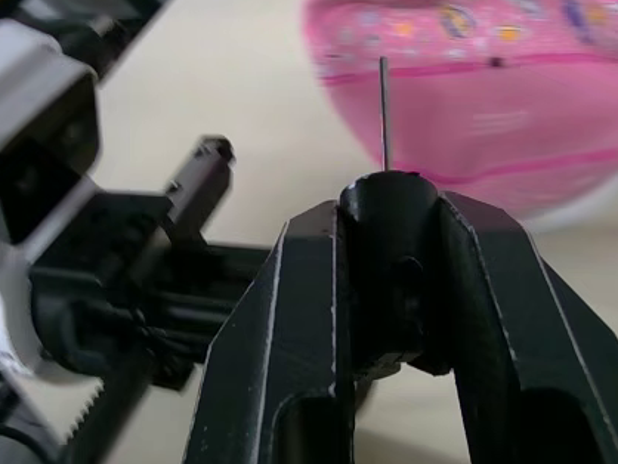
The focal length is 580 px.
### Compute the depth difference, the spot at pixel (x=516, y=118) minus the spot at pixel (x=93, y=232).
A. 84 mm
B. 46 mm
C. 152 mm
A

### Compute the depth difference, the spot at pixel (x=493, y=65) minus the spot at pixel (x=275, y=256).
A. 637 mm
B. 292 mm
C. 198 mm
D. 431 mm
C

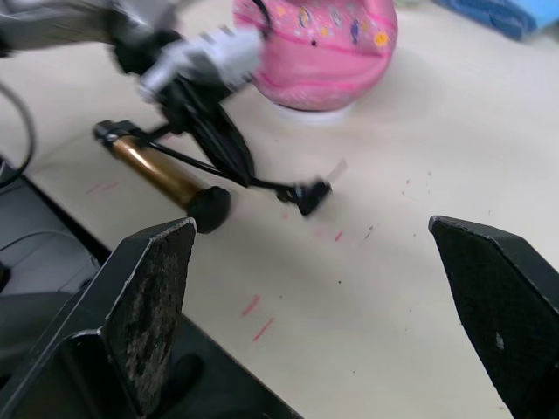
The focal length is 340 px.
### Compute the depth difference, the spot at pixel (x=115, y=168) minus the spot at pixel (x=34, y=40).
A. 68 mm
B. 115 mm
C. 324 mm
D. 193 mm
B

### Compute the depth difference, the spot at pixel (x=303, y=69) minus the spot at pixel (x=522, y=346).
A. 33 mm
B. 306 mm
C. 145 mm
D. 69 mm
B

